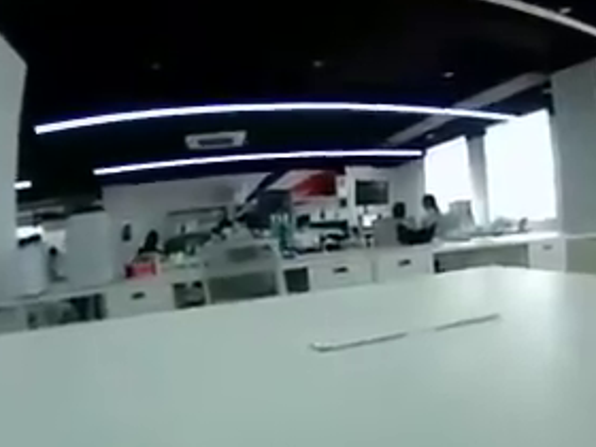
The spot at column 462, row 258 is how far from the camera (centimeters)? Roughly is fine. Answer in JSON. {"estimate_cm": 330}
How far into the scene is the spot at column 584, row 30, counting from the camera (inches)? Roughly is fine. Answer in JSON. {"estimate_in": 129}
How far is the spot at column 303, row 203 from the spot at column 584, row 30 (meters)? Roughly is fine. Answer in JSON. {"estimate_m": 4.45}
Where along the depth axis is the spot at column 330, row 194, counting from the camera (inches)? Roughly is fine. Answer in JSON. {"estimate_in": 262}
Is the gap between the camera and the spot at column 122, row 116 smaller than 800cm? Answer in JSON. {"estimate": true}
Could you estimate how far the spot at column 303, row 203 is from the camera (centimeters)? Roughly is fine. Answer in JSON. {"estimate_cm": 667}
